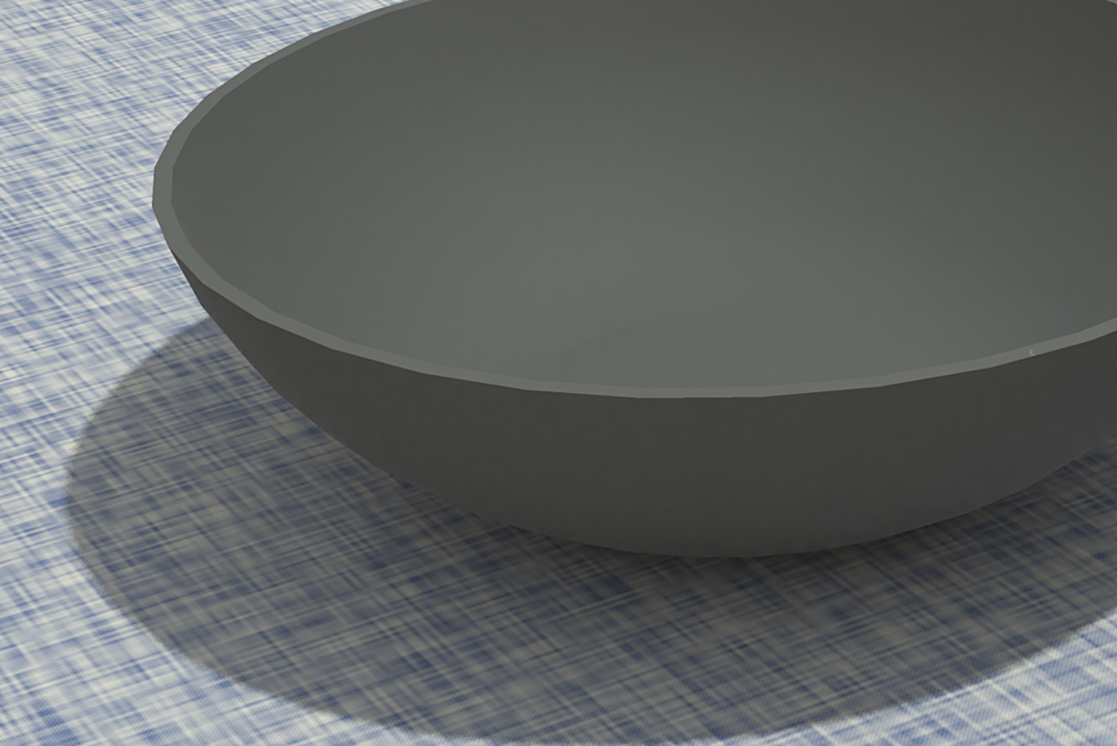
Tell me if the point at x=8, y=6 is farther away than the point at x=1, y=328.
a. Yes
b. No
a

If you measured from the camera, would the point at x=848, y=707 or the bowl at x=675, y=256 be closer?
a. the point at x=848, y=707
b. the bowl at x=675, y=256
a

How far is the point at x=756, y=49 from me, looking through this camera?
a. 38.2cm
b. 58.5cm
c. 89.6cm
b

Find the distance between the point at x=899, y=341 and the camera.
a. 105.7cm
b. 54.7cm
c. 394.9cm
d. 204.3cm
b

How far away from the viewer does the point at x=527, y=370 sit?
a. 83.9cm
b. 129.4cm
c. 199.5cm
d. 54.4cm
d

